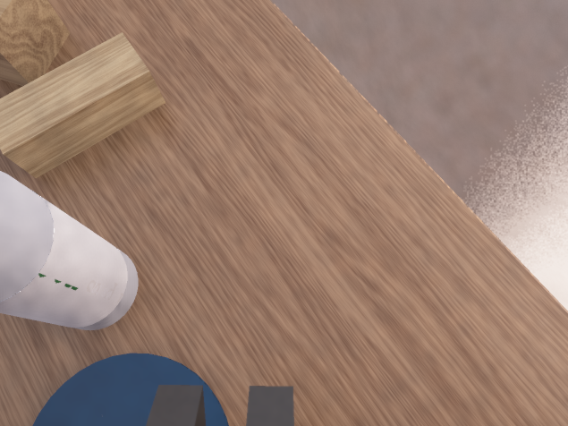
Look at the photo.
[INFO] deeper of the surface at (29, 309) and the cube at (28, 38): the cube at (28, 38)
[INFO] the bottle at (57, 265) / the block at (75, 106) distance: 110 mm
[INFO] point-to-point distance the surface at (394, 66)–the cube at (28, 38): 479 mm
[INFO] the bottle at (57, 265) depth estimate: 156 mm
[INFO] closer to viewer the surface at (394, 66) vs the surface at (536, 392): the surface at (536, 392)
